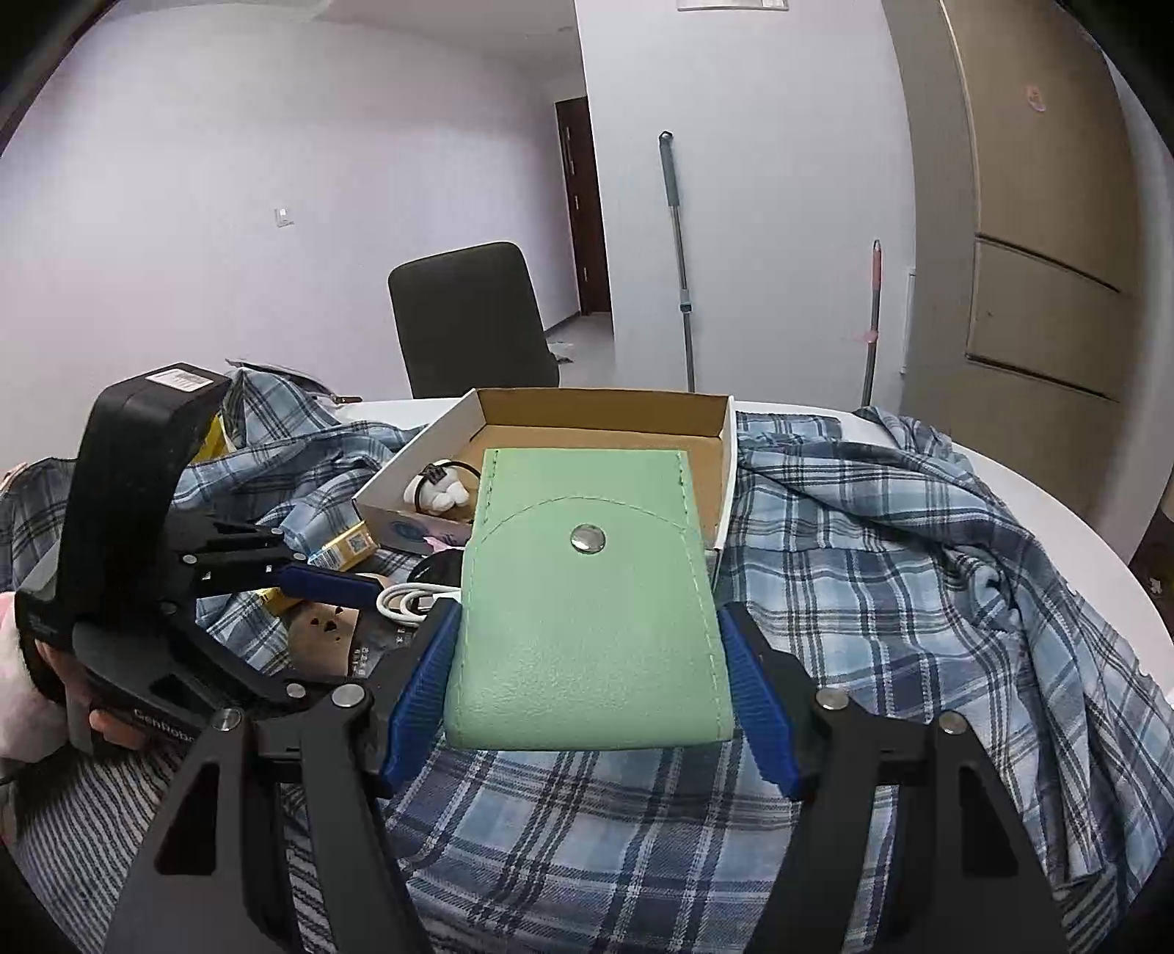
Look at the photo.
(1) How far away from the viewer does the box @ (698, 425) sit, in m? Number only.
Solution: 0.37
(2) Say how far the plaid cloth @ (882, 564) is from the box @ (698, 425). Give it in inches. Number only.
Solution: 7
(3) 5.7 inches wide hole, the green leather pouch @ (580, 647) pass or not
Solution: yes
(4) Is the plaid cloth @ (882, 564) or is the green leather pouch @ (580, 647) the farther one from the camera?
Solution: plaid cloth
